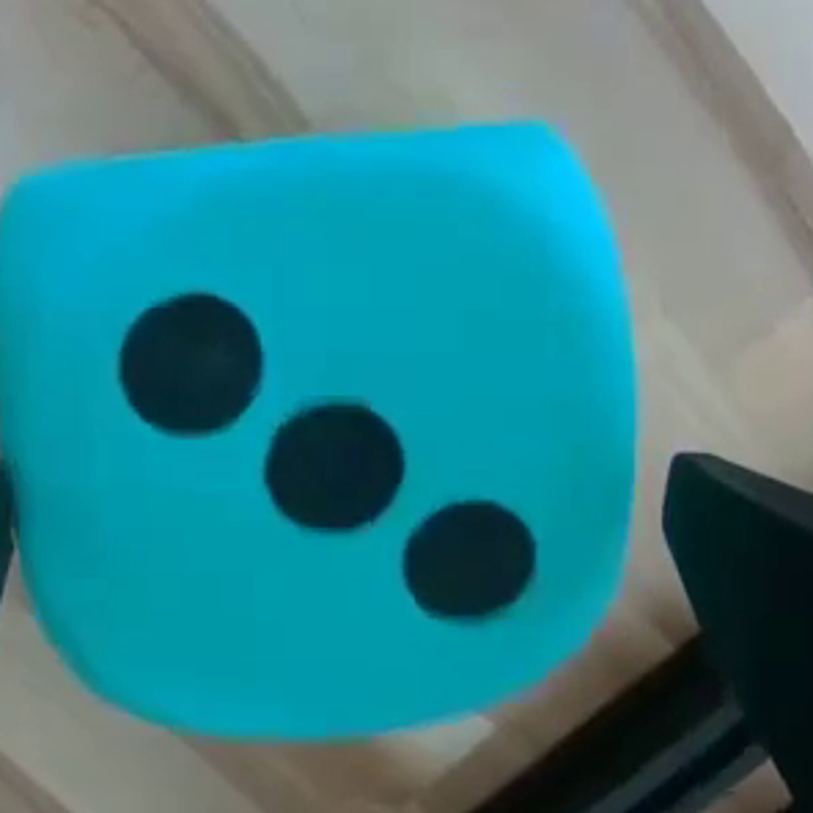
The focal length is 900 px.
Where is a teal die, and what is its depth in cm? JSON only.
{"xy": [317, 407], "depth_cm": 11.2}
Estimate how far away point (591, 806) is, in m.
0.19
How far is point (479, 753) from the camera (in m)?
0.21
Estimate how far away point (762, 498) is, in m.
0.09
